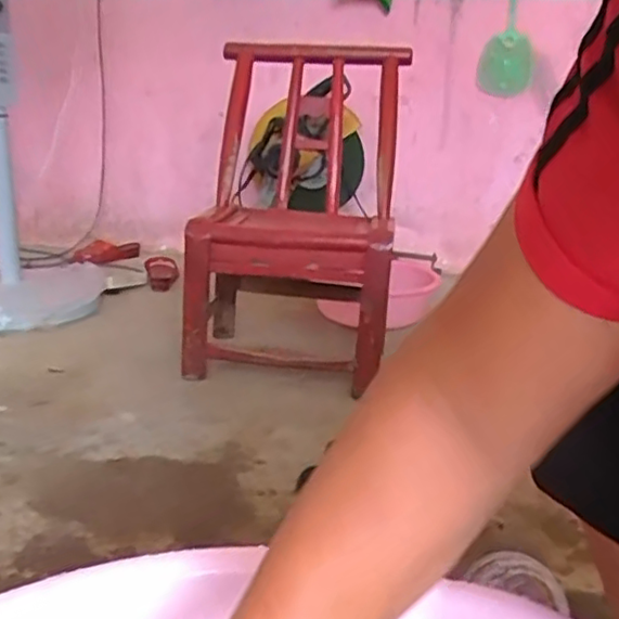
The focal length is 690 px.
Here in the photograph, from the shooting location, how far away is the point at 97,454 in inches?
40.84

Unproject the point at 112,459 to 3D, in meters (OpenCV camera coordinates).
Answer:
(-0.294, 0.223, 1.031)

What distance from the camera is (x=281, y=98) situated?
2.006 metres

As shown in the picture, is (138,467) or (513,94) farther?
(513,94)

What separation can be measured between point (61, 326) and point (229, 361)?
47.1cm

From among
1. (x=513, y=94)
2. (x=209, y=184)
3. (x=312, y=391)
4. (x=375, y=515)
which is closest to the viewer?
(x=375, y=515)

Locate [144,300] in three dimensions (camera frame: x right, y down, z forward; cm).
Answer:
(-42.0, -2.2, 176.5)

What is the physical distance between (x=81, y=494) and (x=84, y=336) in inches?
25.28

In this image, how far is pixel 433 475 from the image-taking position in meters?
0.332

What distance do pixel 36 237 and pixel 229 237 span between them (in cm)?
133.2

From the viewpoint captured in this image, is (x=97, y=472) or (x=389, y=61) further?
(x=389, y=61)

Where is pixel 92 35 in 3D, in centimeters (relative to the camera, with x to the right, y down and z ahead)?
(-57.8, -73.1, 185.2)

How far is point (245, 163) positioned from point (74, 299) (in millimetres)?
599

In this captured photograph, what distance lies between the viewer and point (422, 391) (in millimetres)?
339

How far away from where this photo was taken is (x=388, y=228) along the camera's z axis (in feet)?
4.289

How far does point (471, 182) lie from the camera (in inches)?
75.70

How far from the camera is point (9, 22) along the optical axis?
144.4 cm

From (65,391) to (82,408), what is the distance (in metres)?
0.078

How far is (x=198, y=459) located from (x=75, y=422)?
23.0cm

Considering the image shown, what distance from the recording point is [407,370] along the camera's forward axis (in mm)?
348

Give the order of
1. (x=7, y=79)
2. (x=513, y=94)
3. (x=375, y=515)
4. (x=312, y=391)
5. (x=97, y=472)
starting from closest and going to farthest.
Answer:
(x=375, y=515), (x=97, y=472), (x=312, y=391), (x=7, y=79), (x=513, y=94)

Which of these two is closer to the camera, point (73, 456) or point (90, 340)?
point (73, 456)

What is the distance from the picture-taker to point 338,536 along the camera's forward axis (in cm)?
33.7
